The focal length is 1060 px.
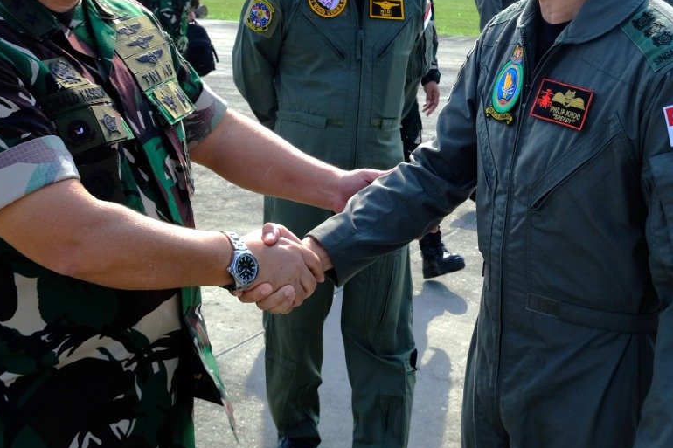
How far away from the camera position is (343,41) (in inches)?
161

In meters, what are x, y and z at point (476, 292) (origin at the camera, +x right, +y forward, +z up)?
(0.79, 6.07, -0.38)

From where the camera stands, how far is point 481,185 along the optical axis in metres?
2.42

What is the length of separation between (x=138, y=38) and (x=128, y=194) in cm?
47

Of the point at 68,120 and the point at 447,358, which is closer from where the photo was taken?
the point at 68,120

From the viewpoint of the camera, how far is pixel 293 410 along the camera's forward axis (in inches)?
158

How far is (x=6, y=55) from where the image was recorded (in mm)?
2070

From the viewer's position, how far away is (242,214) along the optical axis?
7.48 m

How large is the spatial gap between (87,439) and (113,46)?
2.85 feet

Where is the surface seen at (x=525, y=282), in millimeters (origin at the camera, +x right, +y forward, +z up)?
(397, 2268, -121)

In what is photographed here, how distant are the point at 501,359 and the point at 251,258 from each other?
1.93ft

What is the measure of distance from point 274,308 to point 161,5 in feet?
21.7

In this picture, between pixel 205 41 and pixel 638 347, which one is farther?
pixel 205 41

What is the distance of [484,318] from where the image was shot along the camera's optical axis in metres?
2.47

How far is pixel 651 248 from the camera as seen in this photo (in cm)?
205

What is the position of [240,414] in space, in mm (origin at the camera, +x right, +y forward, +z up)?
(-400, 4476, -787)

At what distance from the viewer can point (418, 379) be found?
4858mm

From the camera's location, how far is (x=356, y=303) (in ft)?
12.9

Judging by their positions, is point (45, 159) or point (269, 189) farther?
point (269, 189)

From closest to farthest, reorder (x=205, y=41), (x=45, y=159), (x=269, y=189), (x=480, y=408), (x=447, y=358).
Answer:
1. (x=45, y=159)
2. (x=480, y=408)
3. (x=269, y=189)
4. (x=447, y=358)
5. (x=205, y=41)

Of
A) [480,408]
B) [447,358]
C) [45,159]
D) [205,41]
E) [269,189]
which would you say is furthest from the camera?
[205,41]

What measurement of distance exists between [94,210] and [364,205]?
892mm

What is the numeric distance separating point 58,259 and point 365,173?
4.09ft
